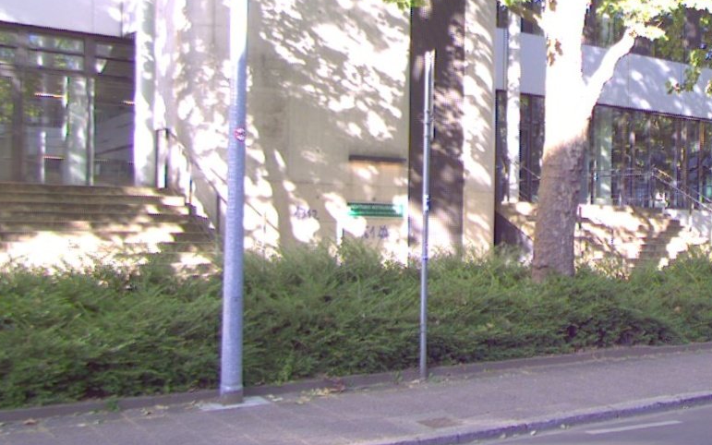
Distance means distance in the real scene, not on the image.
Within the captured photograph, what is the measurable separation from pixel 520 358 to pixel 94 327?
4295 millimetres

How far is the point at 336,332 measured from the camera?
9377mm

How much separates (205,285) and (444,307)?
248 centimetres

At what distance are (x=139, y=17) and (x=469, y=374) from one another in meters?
10.5

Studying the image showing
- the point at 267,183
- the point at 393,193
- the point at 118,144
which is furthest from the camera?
the point at 118,144

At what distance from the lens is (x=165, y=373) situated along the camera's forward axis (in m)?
8.40

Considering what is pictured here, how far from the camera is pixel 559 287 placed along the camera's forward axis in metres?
10.8

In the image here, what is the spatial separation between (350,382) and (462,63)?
1159cm

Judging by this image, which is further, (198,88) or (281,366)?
(198,88)

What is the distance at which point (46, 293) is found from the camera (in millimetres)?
8886

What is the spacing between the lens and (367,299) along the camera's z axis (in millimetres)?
10012

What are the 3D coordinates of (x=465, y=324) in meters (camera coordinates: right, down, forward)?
(1.22, 1.09, 10.10)

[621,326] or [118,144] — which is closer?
[621,326]

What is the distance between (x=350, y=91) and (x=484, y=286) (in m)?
8.30

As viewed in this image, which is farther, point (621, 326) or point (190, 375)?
point (621, 326)

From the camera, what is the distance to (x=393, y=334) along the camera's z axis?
31.0 ft

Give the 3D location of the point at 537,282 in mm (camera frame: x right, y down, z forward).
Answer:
(2194, 705, 11020)

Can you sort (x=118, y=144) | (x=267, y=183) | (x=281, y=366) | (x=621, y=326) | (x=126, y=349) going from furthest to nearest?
(x=118, y=144) → (x=267, y=183) → (x=621, y=326) → (x=281, y=366) → (x=126, y=349)

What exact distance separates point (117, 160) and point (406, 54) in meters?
8.10

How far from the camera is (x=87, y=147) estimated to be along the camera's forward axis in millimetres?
21001

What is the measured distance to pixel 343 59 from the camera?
1814cm

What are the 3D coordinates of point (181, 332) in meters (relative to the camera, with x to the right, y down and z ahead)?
(-1.53, 0.97, 8.80)

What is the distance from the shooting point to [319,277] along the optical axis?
369 inches
